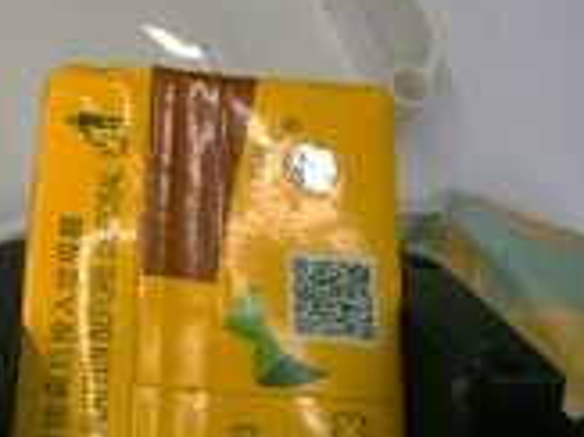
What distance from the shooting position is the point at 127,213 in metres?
0.087

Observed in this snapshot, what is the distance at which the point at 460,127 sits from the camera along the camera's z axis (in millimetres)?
337

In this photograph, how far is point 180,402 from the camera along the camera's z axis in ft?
0.268

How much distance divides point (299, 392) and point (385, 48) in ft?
0.858

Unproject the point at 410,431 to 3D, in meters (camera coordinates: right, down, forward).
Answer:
(0.012, 0.023, 0.087)

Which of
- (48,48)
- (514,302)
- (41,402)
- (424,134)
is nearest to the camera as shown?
(41,402)

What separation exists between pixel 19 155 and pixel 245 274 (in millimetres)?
221

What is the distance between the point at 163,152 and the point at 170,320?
20mm

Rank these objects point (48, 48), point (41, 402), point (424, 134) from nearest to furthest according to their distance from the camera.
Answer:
point (41, 402) < point (48, 48) < point (424, 134)

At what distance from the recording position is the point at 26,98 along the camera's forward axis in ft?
0.959

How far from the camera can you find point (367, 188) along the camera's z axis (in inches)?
3.74

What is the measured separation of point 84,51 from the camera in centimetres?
30.5

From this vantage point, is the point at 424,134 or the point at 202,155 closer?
the point at 202,155

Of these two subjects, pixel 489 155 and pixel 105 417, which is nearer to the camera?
pixel 105 417

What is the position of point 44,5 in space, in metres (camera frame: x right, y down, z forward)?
(-0.101, -0.088, 0.308)

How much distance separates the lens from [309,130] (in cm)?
9.6

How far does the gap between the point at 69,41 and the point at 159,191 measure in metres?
0.238

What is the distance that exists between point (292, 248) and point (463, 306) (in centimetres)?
1.9

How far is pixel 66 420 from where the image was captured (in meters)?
0.079

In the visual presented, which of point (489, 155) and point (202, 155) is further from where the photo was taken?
point (489, 155)

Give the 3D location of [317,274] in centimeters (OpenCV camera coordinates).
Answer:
(0.2, 0.6, 9.0)

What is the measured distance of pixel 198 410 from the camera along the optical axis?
0.082 m
